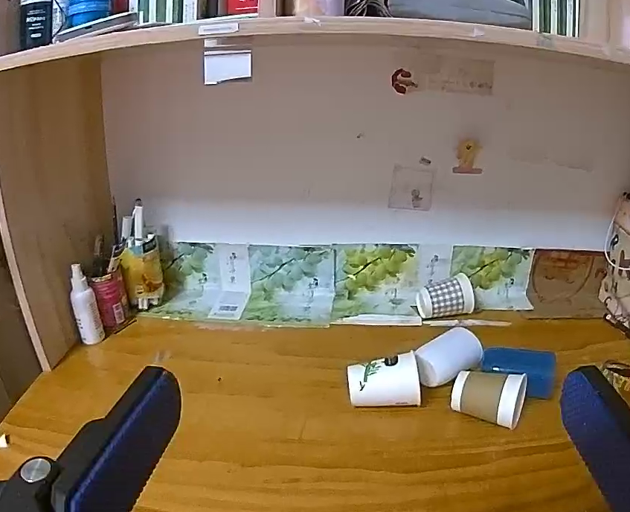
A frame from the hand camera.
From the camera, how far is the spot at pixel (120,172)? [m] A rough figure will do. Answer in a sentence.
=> The spot at pixel (120,172) sits about 0.79 metres away.
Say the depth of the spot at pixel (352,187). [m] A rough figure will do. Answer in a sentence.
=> The camera is 0.76 metres from the spot at pixel (352,187).
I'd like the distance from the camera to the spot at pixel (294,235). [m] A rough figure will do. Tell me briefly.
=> Close to 0.80 metres.
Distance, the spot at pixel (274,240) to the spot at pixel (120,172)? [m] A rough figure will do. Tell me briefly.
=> Best guess: 0.32 metres.
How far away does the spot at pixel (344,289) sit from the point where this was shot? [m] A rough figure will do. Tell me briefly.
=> 0.83 metres.
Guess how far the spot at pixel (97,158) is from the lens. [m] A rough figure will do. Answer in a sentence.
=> I'd estimate 0.74 metres.
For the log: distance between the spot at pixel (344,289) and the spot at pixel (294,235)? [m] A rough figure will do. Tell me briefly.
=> Around 0.14 metres, point to point.
